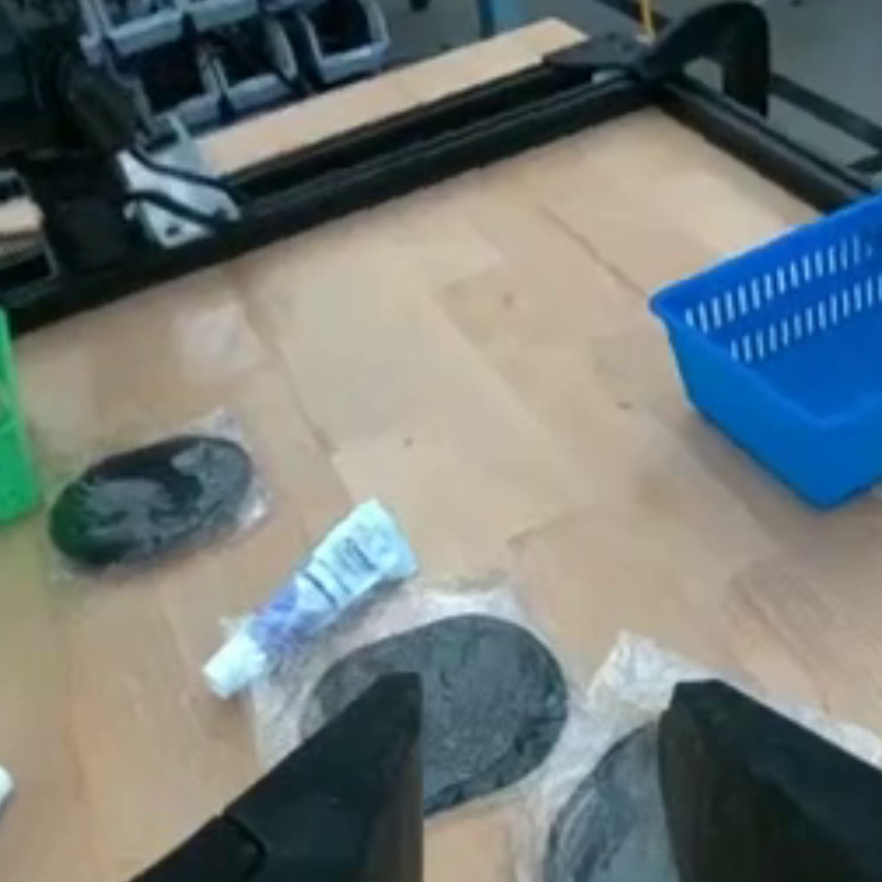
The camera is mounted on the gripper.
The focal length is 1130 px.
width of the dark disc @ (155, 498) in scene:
9.5 cm
